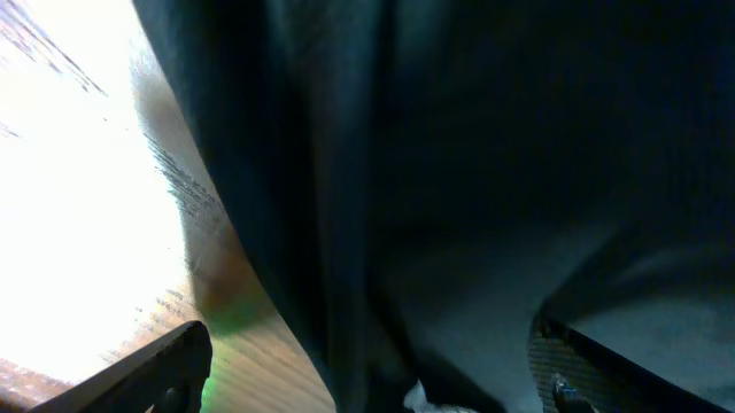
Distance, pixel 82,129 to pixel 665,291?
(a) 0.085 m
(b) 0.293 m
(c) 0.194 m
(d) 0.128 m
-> (d)
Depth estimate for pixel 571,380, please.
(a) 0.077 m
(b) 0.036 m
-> (a)
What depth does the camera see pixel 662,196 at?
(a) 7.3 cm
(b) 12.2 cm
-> (a)
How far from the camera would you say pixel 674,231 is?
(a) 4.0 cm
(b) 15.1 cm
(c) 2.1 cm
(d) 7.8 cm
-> (d)
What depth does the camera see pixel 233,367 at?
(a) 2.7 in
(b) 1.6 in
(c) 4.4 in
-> (c)
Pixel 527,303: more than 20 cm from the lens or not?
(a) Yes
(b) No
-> (b)
